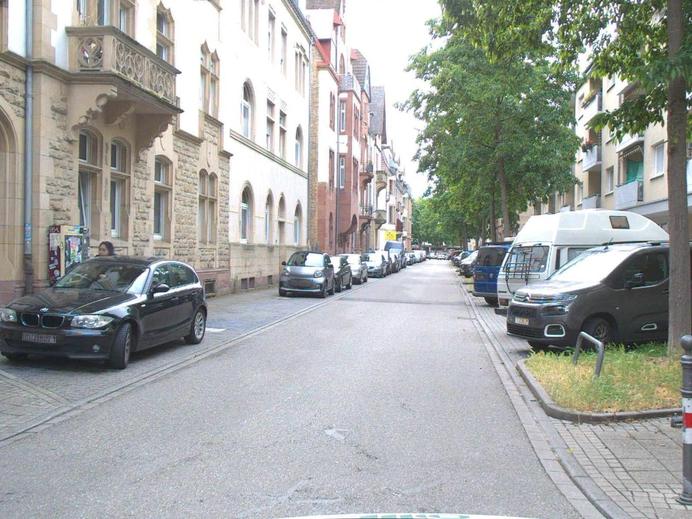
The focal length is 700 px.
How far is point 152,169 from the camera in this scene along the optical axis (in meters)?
17.1

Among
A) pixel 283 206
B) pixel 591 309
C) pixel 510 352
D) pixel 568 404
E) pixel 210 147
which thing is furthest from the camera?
pixel 283 206

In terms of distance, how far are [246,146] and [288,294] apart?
5429 mm

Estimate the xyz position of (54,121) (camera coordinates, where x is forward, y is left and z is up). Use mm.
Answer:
(12801, 5242, 2370)

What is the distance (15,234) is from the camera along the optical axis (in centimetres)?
1225

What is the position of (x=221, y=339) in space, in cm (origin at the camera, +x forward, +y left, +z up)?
(1310, 231, -142)

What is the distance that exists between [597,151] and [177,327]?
1326 inches

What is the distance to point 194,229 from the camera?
810 inches

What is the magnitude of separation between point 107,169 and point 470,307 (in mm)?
12478

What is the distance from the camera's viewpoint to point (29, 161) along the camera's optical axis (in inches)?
487

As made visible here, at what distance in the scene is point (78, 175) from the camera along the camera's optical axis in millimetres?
13803

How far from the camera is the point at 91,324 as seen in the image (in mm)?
9224

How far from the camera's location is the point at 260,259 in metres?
27.7

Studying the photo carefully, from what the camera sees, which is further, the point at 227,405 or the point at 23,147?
the point at 23,147

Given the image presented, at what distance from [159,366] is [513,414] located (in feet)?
17.6

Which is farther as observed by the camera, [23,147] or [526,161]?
[526,161]

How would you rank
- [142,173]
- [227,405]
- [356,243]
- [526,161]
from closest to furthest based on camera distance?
[227,405], [142,173], [526,161], [356,243]

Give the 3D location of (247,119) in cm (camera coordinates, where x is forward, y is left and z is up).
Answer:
(2703, 380, 513)

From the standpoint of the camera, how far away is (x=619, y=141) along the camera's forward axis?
10.5m

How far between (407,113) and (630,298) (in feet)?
73.5

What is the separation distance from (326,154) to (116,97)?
3010cm

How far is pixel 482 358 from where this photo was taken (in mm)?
11224

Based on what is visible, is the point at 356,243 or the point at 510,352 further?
the point at 356,243
